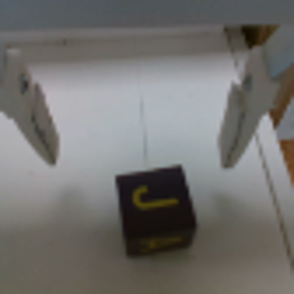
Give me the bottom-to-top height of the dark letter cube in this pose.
35 millimeters
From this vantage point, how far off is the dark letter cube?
180 millimeters
